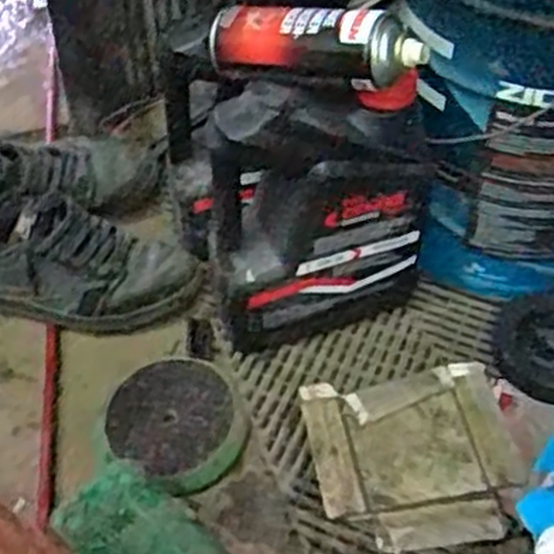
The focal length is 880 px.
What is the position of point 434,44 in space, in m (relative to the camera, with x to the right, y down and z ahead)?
(0.142, -0.208, 0.768)

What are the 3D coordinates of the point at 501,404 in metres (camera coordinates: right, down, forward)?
(0.213, 0.120, 0.849)

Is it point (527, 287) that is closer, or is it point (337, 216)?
point (337, 216)

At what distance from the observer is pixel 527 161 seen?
791 millimetres

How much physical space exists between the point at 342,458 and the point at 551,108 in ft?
1.200

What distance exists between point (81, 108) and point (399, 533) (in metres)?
0.649

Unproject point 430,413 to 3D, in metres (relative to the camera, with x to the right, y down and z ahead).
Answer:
(0.146, 0.128, 0.853)

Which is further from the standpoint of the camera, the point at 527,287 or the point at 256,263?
the point at 527,287

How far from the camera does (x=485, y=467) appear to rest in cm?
81.4

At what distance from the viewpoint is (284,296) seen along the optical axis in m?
0.841

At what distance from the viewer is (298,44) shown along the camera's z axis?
72.0 centimetres

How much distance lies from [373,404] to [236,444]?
13.6 cm

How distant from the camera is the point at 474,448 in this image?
0.827 m

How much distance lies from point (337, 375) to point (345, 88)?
0.989 feet

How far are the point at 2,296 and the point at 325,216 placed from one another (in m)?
0.366

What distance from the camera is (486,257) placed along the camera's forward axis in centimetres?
90.7

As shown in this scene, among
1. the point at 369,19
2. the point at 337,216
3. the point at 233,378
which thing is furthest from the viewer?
the point at 233,378

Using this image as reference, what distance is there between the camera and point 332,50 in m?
0.703

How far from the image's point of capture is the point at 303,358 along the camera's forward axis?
0.903 m

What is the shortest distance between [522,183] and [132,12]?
1.661 ft

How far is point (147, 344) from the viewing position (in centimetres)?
93.1

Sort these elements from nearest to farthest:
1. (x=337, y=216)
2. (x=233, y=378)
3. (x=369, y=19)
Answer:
(x=369, y=19)
(x=337, y=216)
(x=233, y=378)

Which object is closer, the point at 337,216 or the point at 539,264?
the point at 337,216
